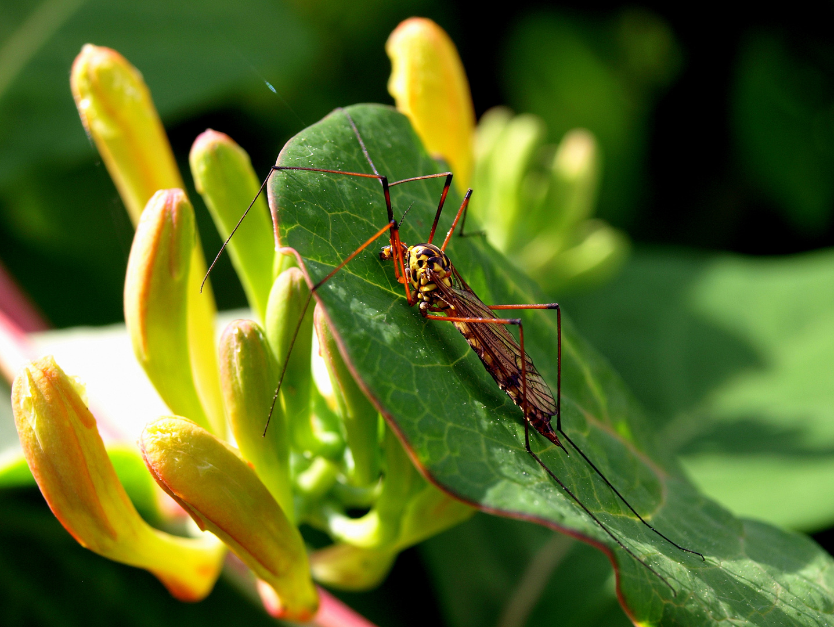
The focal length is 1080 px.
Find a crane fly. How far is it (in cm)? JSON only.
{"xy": [469, 320], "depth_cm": 6.3}
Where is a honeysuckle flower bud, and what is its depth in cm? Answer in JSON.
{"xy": [140, 181], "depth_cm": 6.9}
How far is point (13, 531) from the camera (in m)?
0.075
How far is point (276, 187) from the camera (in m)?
0.054
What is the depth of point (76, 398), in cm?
5.4
